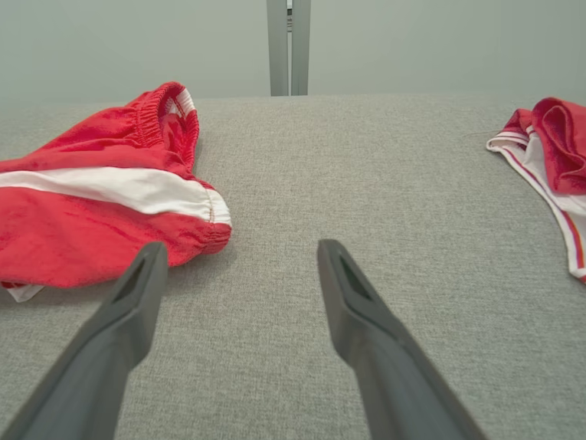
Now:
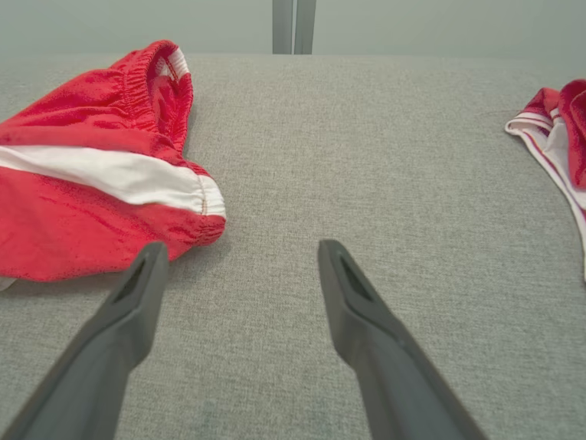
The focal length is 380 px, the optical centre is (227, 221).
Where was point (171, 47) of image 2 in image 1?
[179, 87]
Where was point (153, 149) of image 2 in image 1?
[166, 165]
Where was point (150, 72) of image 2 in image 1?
[160, 109]
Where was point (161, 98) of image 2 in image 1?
[170, 132]
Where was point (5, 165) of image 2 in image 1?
[32, 187]
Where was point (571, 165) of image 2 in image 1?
[549, 173]
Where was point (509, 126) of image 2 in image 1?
[489, 145]
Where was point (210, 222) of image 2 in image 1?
[217, 229]
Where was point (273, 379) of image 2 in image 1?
[280, 370]
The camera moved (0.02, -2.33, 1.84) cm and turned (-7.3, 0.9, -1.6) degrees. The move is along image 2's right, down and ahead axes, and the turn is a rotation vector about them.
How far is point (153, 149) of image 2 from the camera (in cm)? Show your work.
Match in image 1: (166, 165)
Lens distortion: small
Corrected for the turn = (166, 165) rotated by (7.3, -0.9, 1.6) degrees = (160, 112)
Parallax in y = 112 − 149 = -37 px
Pixels from centre = 112 − 221 = -109 px
Depth = (focal length × move down − pixels from centre × move ahead) ÷ parallax = (380 × (-2.33) − (-109) × 1.84) ÷ (-37) = (-885.4 − (-200.56)) ÷ (-37) = -684.84 ÷ (-37) = 18.5 cm
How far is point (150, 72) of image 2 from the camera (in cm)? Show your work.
Match in image 1: (160, 109)
Lens distortion: small
Corrected for the turn = (160, 109) rotated by (7.3, -0.9, 1.6) degrees = (154, 52)
Parallax in y = 52 − 72 = -20 px
Pixels from centre = 52 − 221 = -169 px
Depth = (focal length × move down − pixels from centre × move ahead) ÷ parallax = (380 × (-2.33) − (-169) × 1.84) ÷ (-20) = (-885.4 − (-310.96)) ÷ (-20) = -574.44 ÷ (-20) = 28.7 cm
